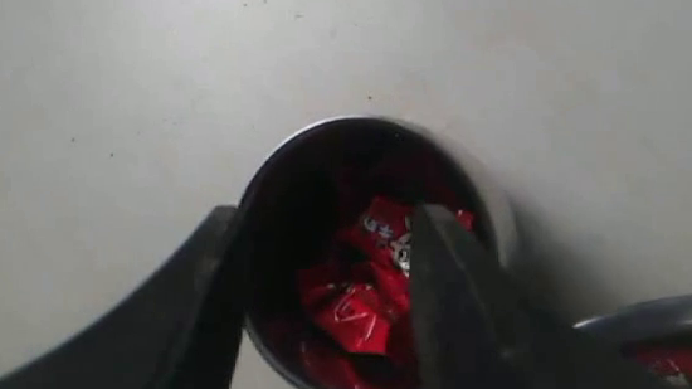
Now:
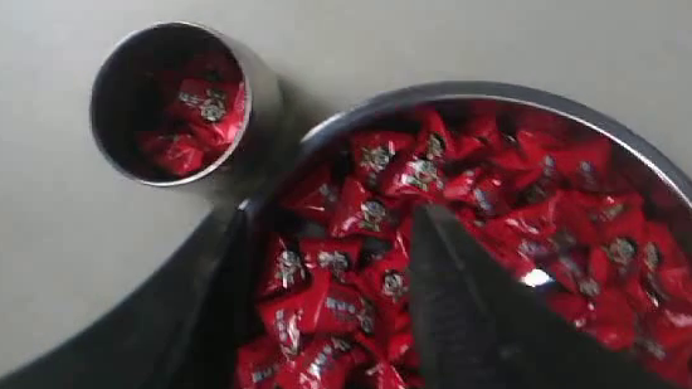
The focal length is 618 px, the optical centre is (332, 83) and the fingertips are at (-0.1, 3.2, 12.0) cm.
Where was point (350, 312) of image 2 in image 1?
out of view
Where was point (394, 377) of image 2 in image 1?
out of view
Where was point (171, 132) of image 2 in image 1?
[345, 277]
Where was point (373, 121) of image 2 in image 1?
[684, 334]
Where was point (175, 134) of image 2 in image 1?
[350, 281]
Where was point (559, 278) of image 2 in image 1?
out of view
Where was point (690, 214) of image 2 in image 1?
out of view
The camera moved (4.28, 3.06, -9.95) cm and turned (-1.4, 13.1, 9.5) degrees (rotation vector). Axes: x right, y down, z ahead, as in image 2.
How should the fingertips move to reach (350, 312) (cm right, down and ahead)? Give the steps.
In image 1: out of view, so can't triangulate
Depth by eye ≈ 27.1 cm
Right of the camera = (x - centre x) * depth / focal length = (350 - 332) * 27.1 / 618 = 0.8 cm
Down from the camera = (y - centre y) * depth / focal length = (312 - 83) * 27.1 / 618 = 10.0 cm
Offset = (right, down, depth) - fingertips = (0.8, 10.0, 27.1) - (-0.1, 3.2, 12.0) = (0.9, 6.8, 15.1) cm
Is that point where the fingertips would close? no
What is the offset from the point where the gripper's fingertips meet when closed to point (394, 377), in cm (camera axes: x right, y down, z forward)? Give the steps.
In image 1: out of view, so can't triangulate
Depth by eye ≈ 27.2 cm
Right of the camera = (x - centre x) * depth / focal length = (394 - 332) * 27.2 / 618 = 2.7 cm
Down from the camera = (y - centre y) * depth / focal length = (377 - 83) * 27.2 / 618 = 12.9 cm
Offset = (right, down, depth) - fingertips = (2.7, 12.9, 27.2) - (-0.1, 3.2, 12.0) = (2.8, 9.7, 15.2) cm
Is that point where the fingertips would close? no
